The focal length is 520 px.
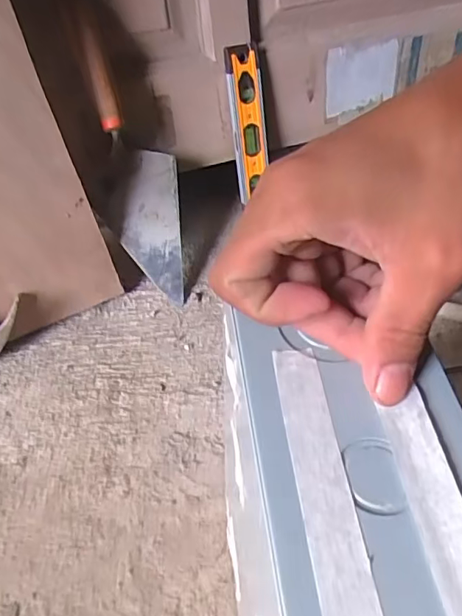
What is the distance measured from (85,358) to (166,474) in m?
0.17

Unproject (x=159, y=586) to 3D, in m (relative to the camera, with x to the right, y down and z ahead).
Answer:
(-0.059, 0.231, 0.428)

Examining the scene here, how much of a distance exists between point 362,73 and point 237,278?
624 millimetres

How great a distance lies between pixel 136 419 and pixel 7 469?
0.423 feet

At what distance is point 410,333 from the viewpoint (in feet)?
0.60

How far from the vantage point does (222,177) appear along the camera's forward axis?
722 mm

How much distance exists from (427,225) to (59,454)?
44.1 centimetres

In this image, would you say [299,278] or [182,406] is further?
[182,406]

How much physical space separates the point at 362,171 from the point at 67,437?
1.437 ft

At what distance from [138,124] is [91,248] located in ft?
0.52

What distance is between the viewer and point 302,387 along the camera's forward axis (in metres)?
0.20

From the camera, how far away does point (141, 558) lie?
44.2 cm

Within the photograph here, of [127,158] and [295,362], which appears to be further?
[127,158]

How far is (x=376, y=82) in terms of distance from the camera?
28.44 inches

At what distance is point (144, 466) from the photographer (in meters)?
0.50

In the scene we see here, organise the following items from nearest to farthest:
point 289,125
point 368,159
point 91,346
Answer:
point 368,159, point 91,346, point 289,125

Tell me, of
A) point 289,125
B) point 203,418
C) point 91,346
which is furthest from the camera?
point 289,125

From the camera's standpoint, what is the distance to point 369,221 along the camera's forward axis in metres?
0.17

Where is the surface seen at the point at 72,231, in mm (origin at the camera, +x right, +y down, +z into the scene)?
(-174, -84, 574)

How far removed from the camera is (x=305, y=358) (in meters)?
0.21

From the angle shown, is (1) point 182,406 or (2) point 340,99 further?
(2) point 340,99

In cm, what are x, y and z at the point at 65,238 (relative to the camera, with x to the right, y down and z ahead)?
(-18.1, -7.6, 57.5)

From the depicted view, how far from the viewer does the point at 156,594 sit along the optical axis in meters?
0.42
